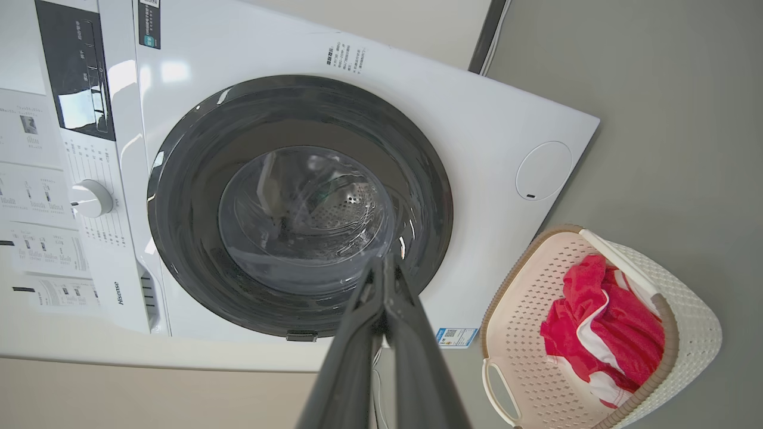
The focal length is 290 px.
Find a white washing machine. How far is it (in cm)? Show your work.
Location: (287, 151)
Endpoints: (69, 166), (567, 179)
Apparent size = √((567 − 69)² + (179 − 166)²) = 498 px
Actual size ≈ 86.8 cm
Distance from the camera = focal length × actual size ÷ apparent size = 290 × 86.8 ÷ 498 = 50.5 cm
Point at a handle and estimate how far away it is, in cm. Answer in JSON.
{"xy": [489, 364], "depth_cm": 53.2}
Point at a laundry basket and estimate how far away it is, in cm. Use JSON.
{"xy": [555, 401], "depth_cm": 48.7}
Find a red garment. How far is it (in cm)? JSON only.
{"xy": [610, 341], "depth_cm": 37.2}
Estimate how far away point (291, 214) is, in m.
0.562
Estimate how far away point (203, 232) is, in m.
0.507
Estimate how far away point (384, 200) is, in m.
0.544
